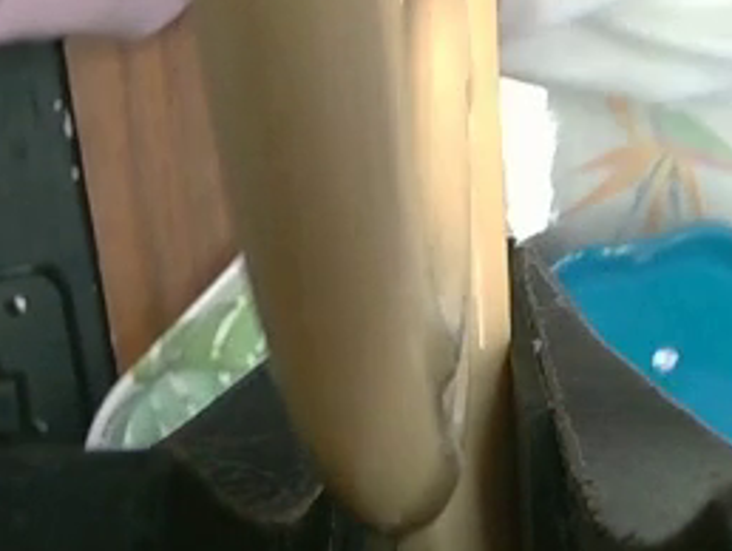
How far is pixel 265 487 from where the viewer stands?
0.075m

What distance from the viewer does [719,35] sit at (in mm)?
339

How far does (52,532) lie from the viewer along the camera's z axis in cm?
3.5

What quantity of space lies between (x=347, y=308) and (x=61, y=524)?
24mm

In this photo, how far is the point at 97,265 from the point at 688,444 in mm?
321

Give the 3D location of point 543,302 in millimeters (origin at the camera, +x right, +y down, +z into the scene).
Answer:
(19, 3, 117)

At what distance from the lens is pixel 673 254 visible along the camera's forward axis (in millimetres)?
373

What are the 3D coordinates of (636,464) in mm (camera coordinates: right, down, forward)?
(18, 13, 77)

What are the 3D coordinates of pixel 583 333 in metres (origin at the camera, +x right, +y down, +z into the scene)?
(0.021, 0.006, 0.107)

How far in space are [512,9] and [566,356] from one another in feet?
0.808

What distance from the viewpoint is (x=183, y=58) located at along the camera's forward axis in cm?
37.2

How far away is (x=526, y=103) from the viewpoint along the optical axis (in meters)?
0.378

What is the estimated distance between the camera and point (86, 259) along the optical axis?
0.379m

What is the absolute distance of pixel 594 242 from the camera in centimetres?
38.9

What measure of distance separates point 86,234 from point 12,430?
0.217 feet

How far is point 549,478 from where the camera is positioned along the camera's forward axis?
7.9cm
